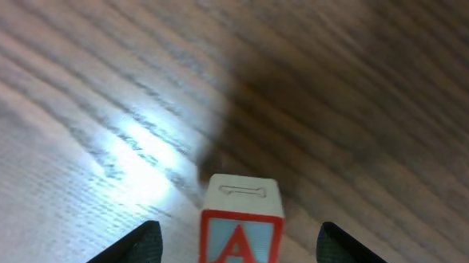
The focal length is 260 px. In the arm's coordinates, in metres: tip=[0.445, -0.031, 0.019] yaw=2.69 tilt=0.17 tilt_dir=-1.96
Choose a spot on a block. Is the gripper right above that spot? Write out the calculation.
Block: at (242, 236)
Where the gripper would land: (234, 235)
Offset right in the picture: about 0.004 m
Offset up in the picture: about 0.002 m
Picture right, in the arm's axes = (cos(yaw), sin(yaw)) = (cos(2.69), sin(2.69)) = (-0.900, 0.436)
Picture up, in the arm's axes = (-sin(yaw), cos(yaw)) = (-0.436, -0.900)
Move = offset right * picture right + offset up * picture up = 0.004 * (-0.900, 0.436) + 0.002 * (-0.436, -0.900) = (-0.004, 0.000) m
Goal = tip + move = (0.445, -0.031) + (-0.004, 0.000) = (0.441, -0.031) m
Length of the move = sqrt((-0.004)^2 + 0.000^2) = 0.004 m
Lined up (within 0.02 m)? 0.004 < 0.02, so yes
